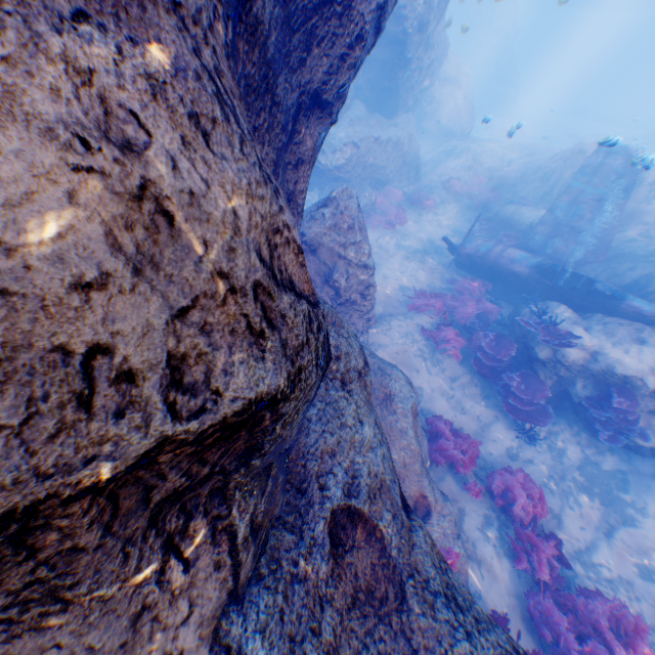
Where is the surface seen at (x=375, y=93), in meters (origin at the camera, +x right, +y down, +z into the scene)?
(2.50, -12.27, 17.19)

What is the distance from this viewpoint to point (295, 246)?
6.98 feet

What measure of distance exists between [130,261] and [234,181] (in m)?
0.70

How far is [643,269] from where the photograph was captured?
33.9 ft

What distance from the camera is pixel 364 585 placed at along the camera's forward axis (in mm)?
2623

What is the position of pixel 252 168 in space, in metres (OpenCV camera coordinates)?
(-0.43, -0.90, 1.86)

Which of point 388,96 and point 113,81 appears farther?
point 388,96

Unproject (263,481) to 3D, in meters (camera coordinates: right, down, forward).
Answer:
(-0.44, 1.06, 2.25)

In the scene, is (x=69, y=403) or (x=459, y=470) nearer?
(x=69, y=403)

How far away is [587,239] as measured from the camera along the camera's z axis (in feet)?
40.0

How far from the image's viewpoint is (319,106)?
4836 millimetres

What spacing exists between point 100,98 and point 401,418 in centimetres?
619

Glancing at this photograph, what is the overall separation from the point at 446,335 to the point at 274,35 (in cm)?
922

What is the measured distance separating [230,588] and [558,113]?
71.4 meters

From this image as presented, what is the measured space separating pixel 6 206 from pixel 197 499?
1.72 metres

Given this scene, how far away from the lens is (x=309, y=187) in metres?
17.6

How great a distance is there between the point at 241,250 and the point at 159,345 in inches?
23.8

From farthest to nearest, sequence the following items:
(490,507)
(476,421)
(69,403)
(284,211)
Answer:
(476,421) > (490,507) > (284,211) > (69,403)

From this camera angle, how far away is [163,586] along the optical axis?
184cm

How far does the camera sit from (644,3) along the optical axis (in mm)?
44281

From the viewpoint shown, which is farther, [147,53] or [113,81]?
[147,53]

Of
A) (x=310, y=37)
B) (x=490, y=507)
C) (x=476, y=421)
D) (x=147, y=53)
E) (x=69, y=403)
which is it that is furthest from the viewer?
(x=476, y=421)

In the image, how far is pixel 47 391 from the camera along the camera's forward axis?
1195 mm
